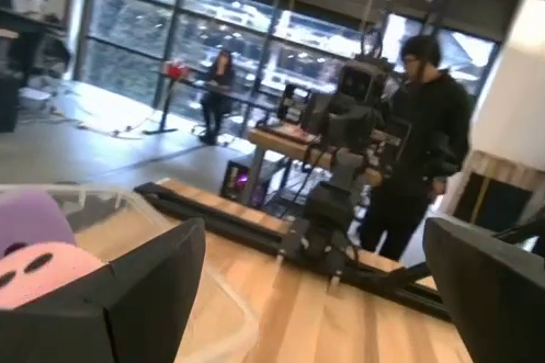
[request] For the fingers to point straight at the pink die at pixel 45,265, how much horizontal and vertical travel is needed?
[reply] 15.3 cm left, 6.8 cm down
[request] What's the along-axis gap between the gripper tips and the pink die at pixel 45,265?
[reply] 7.9 cm
